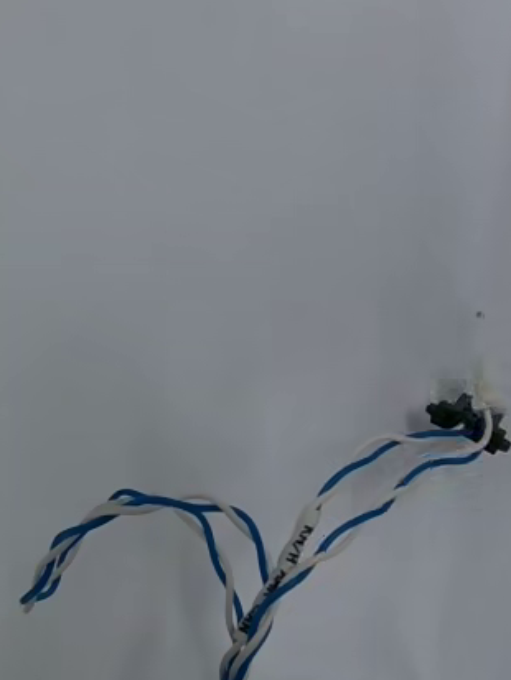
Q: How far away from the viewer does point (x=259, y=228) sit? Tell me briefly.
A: It's about 0.124 m away.
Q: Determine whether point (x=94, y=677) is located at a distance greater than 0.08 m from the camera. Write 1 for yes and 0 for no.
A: 1
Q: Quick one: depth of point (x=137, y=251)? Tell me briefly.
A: The camera is 0.125 m from point (x=137, y=251).
